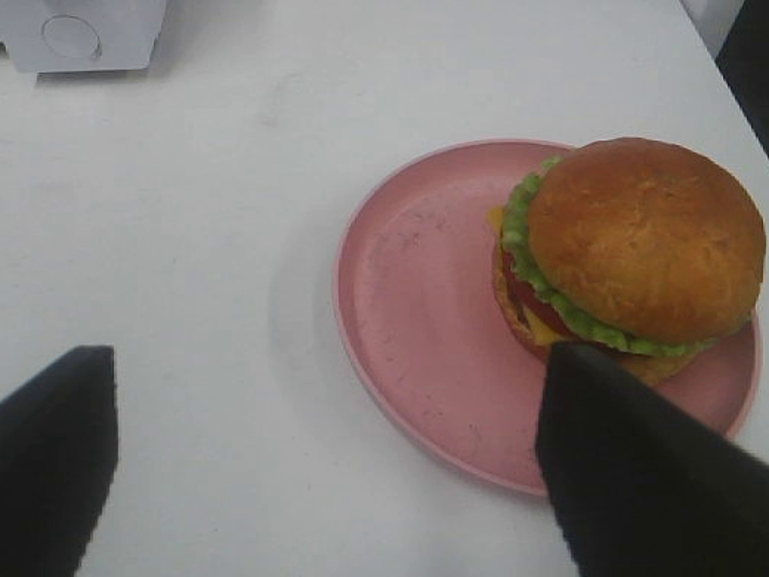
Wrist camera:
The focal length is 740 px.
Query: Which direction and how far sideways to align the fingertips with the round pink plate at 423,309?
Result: 0.056 m to the right
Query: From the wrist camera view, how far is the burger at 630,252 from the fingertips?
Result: 0.204 m
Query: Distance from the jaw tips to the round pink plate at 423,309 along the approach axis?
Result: 0.244 m
